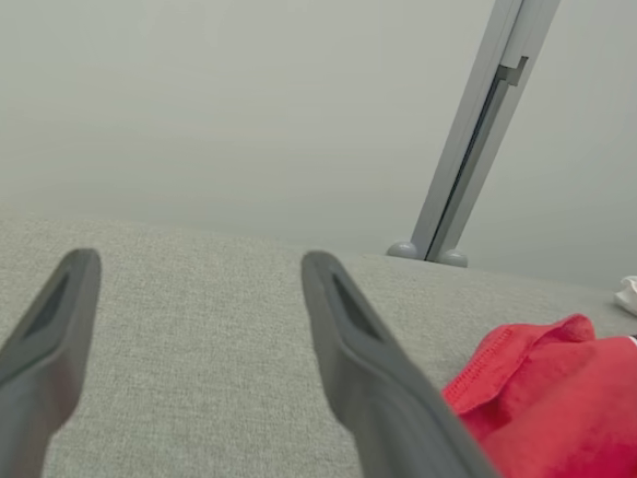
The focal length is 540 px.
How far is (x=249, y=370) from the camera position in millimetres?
276

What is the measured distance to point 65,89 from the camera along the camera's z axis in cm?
61.6

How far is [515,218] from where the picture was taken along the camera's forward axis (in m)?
0.764

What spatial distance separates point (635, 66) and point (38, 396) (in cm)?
76.6

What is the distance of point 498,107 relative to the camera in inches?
27.21

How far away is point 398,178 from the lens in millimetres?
721

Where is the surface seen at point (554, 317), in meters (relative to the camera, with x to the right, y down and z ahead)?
(0.163, 0.055, 0.408)

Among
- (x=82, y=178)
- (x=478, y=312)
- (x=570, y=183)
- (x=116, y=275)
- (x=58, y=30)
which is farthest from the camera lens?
(x=570, y=183)

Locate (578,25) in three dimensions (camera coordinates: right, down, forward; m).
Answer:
(0.289, -0.240, 0.652)

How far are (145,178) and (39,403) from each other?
65.0cm

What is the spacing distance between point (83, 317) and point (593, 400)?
235 mm

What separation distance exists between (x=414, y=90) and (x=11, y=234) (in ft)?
1.611

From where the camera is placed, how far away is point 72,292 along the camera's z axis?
0.283ft

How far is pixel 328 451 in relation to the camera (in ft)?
0.794

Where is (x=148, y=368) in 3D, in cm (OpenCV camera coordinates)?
(-8.5, 6.6, 25.9)

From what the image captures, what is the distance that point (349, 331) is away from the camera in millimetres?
85

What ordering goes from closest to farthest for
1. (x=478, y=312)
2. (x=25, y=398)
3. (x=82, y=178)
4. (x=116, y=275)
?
1. (x=25, y=398)
2. (x=116, y=275)
3. (x=478, y=312)
4. (x=82, y=178)

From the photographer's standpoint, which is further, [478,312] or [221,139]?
[221,139]

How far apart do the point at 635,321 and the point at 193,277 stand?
1.064 ft

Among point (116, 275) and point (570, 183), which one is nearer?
point (116, 275)

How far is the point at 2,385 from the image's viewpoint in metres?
0.067

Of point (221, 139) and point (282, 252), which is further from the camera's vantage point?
point (221, 139)
